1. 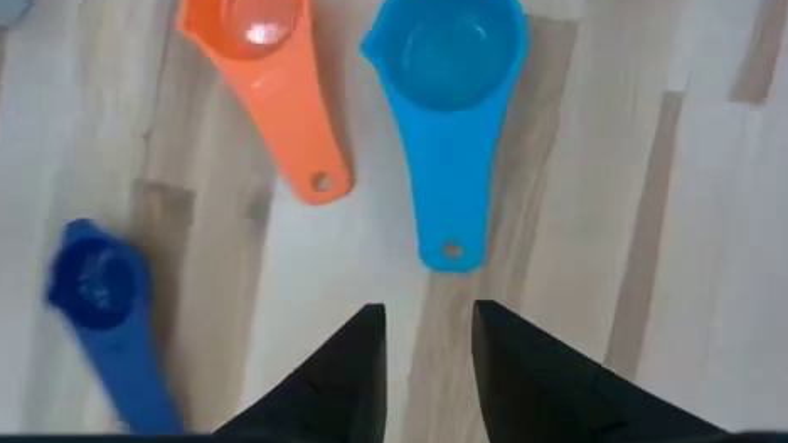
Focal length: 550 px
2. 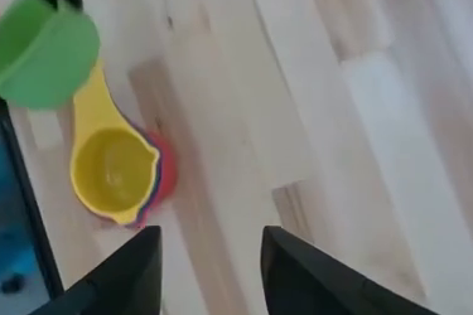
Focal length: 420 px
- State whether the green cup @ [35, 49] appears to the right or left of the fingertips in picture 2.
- Left.
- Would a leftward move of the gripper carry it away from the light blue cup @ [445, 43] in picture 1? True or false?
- True.
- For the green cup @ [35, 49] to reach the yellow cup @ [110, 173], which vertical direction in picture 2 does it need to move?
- Down.
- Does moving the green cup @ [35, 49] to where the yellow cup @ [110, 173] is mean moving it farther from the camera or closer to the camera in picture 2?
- Farther.
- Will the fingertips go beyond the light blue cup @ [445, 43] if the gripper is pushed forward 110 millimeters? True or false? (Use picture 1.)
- False.
